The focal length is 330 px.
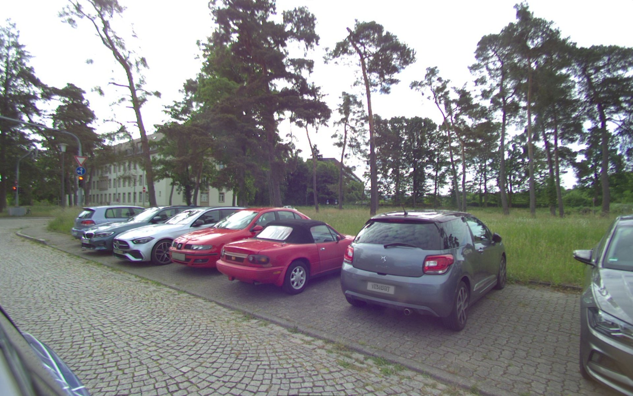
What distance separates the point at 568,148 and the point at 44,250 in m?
54.5

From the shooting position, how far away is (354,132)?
2308 inches

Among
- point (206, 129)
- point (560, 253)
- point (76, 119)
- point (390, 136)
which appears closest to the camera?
point (560, 253)

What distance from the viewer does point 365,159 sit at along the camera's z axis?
58171mm

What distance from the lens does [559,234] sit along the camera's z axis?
1023cm

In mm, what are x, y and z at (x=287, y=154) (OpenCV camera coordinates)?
(-1297, -2163, 17455)

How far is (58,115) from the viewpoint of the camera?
42.4m

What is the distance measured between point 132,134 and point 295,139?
18476mm

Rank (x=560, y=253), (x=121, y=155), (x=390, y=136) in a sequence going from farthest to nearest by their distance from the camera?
(x=390, y=136), (x=121, y=155), (x=560, y=253)

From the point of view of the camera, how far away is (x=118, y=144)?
3115cm

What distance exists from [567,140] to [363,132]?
29970 mm

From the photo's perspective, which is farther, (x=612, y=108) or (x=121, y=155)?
(x=612, y=108)

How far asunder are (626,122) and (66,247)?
49.0 meters

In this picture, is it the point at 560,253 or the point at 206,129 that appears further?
the point at 206,129

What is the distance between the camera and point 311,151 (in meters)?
46.4

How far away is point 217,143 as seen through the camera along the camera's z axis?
50.4 ft

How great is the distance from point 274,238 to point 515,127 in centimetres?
4106

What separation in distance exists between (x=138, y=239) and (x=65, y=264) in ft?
7.91

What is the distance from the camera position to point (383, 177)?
177 ft

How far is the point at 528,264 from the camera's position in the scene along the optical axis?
6.87 metres

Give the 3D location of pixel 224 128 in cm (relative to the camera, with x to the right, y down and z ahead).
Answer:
(-437, -332, 1655)

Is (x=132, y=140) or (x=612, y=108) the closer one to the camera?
(x=132, y=140)

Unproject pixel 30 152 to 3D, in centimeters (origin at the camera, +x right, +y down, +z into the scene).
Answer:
(-3346, -515, 3921)
